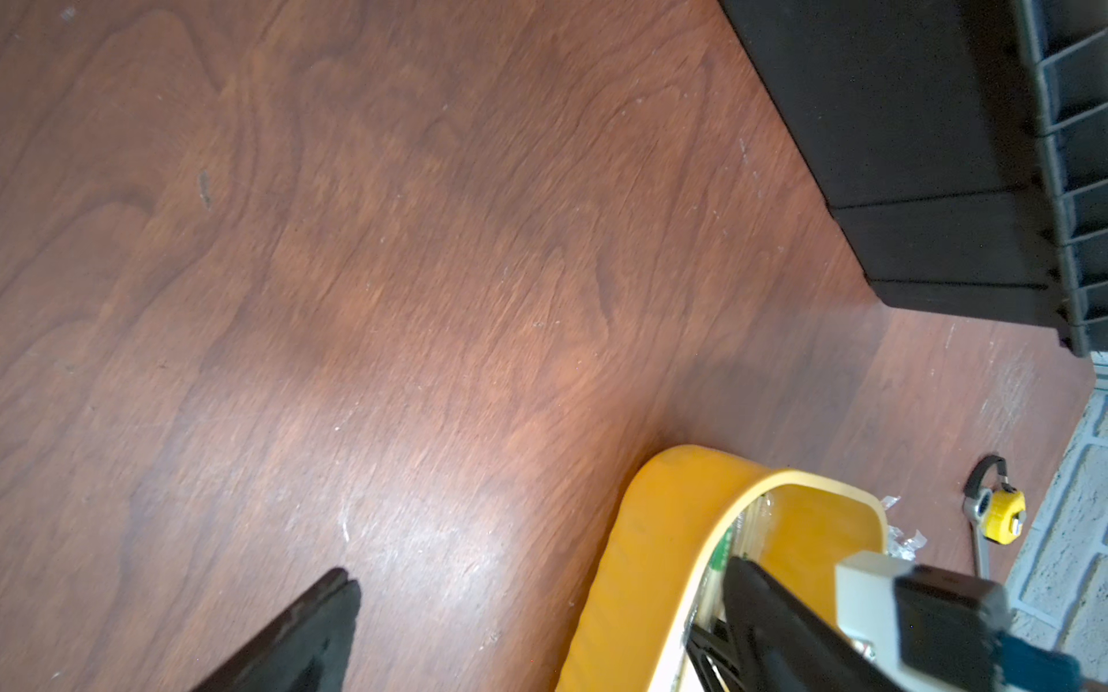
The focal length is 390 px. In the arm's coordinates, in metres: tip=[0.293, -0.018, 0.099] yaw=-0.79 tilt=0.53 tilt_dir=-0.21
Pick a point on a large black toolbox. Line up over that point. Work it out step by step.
Large black toolbox: pixel (940, 102)
Going straight down, the gripper lands at: (463, 440)
Offset right in the picture ≈ 0.187 m
Offset up in the picture ≈ 0.130 m
Picture right, in the arm's axes = (cos(yaw), sin(yaw)) = (cos(-0.79), sin(-0.79)) = (0.704, -0.710)
Picture up, in the arm's axes = (-sin(yaw), cos(yaw)) = (0.710, 0.704)
Move = offset right · picture right + offset up · picture up = 0.187 · (0.704, -0.710) + 0.130 · (0.710, 0.704) = (0.224, -0.041) m
Goal = tip + move = (0.293, -0.018) + (0.224, -0.041) = (0.517, -0.059) m
Distance to move = √(0.224² + (-0.041)²) = 0.228 m
Already lined up (within 0.02 m)? 0.228 ≥ 0.02, so no
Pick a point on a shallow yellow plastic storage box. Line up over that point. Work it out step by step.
Shallow yellow plastic storage box: pixel (694, 486)
Going straight down, the gripper lands at: (463, 440)
Offset right in the picture ≈ 0.095 m
Offset up in the picture ≈ -0.024 m
Picture right, in the arm's axes = (cos(yaw), sin(yaw)) = (cos(-0.79), sin(-0.79)) = (0.704, -0.710)
Picture up, in the arm's axes = (-sin(yaw), cos(yaw)) = (0.710, 0.704)
Move = offset right · picture right + offset up · picture up = 0.095 · (0.704, -0.710) + (-0.024) · (0.710, 0.704) = (0.050, -0.084) m
Goal = tip + move = (0.293, -0.018) + (0.050, -0.084) = (0.343, -0.102) m
Distance to move = √(0.050² + (-0.084)²) = 0.098 m
Already lined up (within 0.02 m)? 0.098 ≥ 0.02, so no
